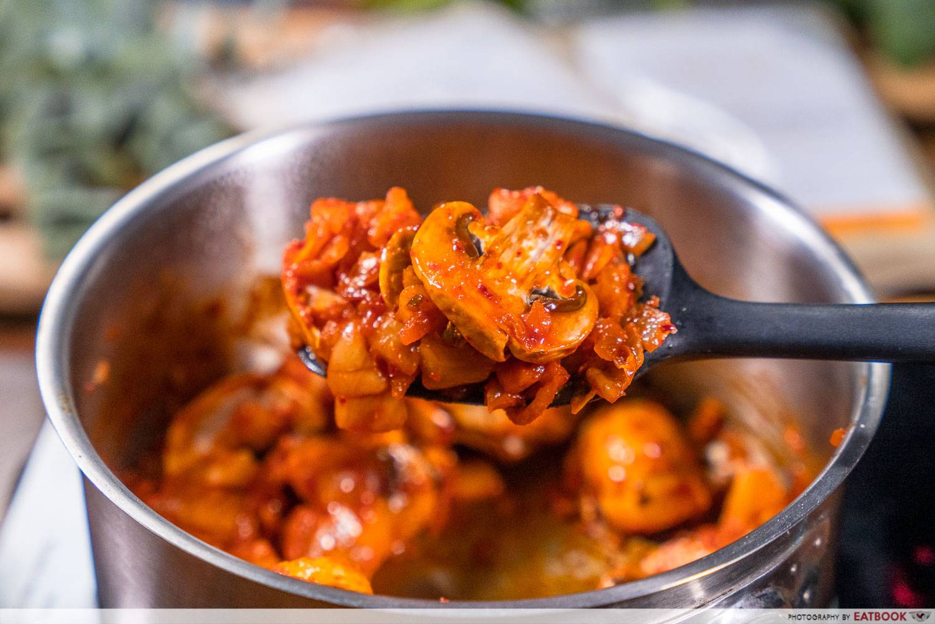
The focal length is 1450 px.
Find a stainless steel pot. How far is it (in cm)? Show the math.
Position in the image: (437, 164)
Edges: (44, 327), (888, 367)
Apparent span = √((888 − 44)² + (367 − 327)²) = 845 px
Physical span ≈ 21.7 cm
Depth = focal length × physical span / apparent span = 1450 × 21.7 / 845 = 37.2 cm
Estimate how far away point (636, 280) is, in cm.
33.4
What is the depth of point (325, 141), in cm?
38.4
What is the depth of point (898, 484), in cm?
33.6
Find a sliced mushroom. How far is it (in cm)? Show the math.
Position in the image: (505, 279)
Edges: (422, 223), (585, 335)
Apparent span = √((585 − 422)² + (335 − 223)²) = 198 px
Physical span ≈ 4.2 cm
Depth = focal length × physical span / apparent span = 1450 × 4.2 / 198 = 30.8 cm
